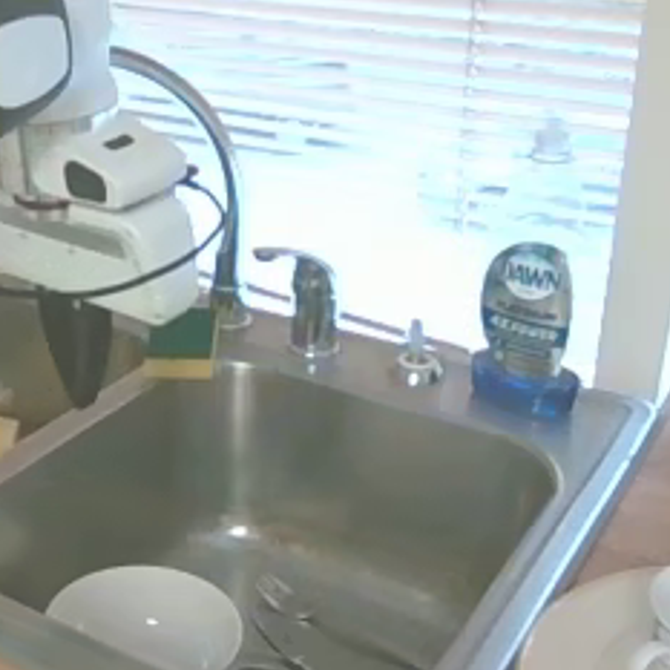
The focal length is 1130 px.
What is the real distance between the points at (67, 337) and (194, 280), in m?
0.121
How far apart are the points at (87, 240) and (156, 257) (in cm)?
6.0
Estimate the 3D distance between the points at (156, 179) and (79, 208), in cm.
5.2
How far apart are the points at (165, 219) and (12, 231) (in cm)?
13.1
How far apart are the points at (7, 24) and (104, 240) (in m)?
0.164
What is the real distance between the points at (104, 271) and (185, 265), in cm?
5.3
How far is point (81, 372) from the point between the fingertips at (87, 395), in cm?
3.2
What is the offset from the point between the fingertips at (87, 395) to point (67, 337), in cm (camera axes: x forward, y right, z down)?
-3.1, -1.1, -4.1
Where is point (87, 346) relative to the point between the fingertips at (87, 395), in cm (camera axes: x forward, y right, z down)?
-4.1, 0.4, -3.6
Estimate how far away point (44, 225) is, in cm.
74.7
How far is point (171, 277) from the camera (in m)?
0.698
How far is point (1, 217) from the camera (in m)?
0.776
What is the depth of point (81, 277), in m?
0.737
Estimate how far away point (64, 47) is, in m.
0.632
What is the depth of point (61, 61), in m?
0.632
